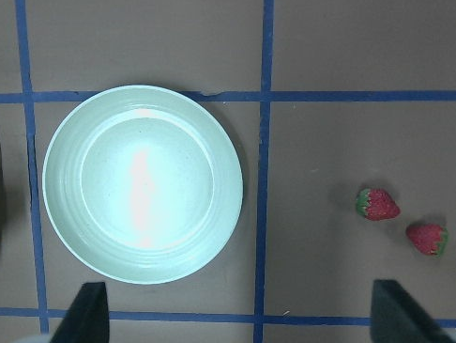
1. For a two-finger grasp, how wide is the strawberry at pixel column 375, row 204? Report lengths in mm.
It measures about 36 millimeters.
2. need width of the plate at pixel column 142, row 175
Report lengths in mm.
That'd be about 195 millimeters.
3. Let me know the depth of the strawberry at pixel column 375, row 204. Report lengths in mm.
Its depth is about 414 millimeters.
